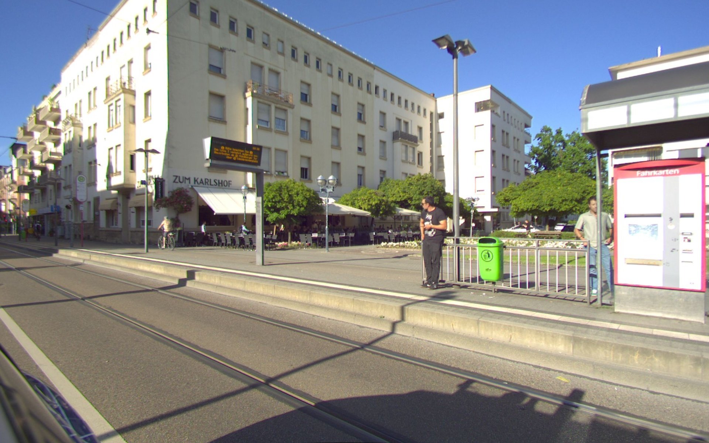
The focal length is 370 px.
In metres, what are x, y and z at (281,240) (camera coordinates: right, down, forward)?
(-4.64, 1.34, 25.52)

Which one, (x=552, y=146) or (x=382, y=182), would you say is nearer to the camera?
(x=382, y=182)

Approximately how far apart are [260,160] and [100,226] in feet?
96.1

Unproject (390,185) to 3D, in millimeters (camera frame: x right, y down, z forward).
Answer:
(4214, -3337, 36966)

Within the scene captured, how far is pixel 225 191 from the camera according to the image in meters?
26.5

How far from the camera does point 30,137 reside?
5789 centimetres

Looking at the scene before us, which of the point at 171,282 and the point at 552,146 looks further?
the point at 552,146

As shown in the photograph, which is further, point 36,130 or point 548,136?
point 548,136

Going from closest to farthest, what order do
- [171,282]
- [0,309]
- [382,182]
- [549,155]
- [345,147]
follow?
[0,309] → [171,282] → [345,147] → [382,182] → [549,155]

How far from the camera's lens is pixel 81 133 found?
36.3m

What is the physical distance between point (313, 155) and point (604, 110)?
30.3m

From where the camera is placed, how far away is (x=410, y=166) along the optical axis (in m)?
44.7

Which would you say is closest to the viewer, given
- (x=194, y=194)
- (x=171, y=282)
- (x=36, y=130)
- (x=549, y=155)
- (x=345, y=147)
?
(x=171, y=282)

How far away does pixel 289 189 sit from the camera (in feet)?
74.7

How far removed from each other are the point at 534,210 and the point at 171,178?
1116 inches

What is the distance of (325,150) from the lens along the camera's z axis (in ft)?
114

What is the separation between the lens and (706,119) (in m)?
4.64

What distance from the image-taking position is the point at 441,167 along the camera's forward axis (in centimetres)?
5097

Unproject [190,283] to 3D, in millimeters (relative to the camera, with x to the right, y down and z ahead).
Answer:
(-3777, 1467, 8771)

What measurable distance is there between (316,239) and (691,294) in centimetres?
1862

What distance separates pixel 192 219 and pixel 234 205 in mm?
3008

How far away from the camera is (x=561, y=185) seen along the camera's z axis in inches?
1221

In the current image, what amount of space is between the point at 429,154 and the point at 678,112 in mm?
48098
